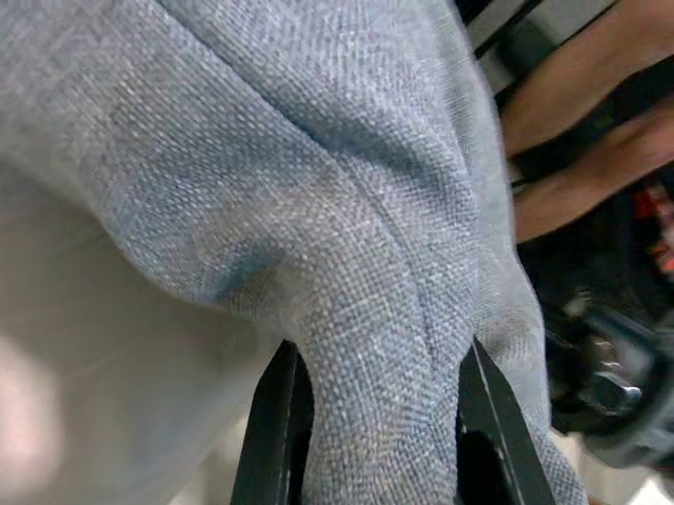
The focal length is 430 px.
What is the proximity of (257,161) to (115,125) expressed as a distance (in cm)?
2.1

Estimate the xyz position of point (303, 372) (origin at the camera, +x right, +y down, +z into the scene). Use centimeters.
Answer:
(-0.6, 2.0, 7.1)

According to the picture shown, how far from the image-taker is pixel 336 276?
60 mm

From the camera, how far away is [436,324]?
0.064 metres

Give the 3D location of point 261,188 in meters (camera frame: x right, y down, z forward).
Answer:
(-0.011, -0.009, 0.063)

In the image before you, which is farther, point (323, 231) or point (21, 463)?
point (21, 463)

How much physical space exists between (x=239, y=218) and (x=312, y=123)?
1.8 cm

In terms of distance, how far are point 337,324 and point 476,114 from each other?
0.084 meters

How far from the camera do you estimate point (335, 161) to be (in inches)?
2.46

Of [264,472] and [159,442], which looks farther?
[159,442]

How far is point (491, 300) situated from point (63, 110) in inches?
4.22

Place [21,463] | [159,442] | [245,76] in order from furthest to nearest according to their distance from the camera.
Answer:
[159,442] > [21,463] > [245,76]

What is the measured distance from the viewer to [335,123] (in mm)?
61

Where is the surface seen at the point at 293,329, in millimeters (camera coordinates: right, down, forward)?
(-7, 12, 65)

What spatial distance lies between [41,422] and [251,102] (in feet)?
0.504

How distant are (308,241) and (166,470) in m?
0.182

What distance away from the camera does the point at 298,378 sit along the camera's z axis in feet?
0.228

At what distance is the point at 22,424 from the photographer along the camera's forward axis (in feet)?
0.479

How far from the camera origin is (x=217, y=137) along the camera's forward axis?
0.201ft

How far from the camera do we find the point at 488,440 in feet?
0.212

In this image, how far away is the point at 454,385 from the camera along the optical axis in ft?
0.216

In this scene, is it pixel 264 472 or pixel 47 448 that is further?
pixel 47 448

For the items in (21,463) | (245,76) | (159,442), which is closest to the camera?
(245,76)
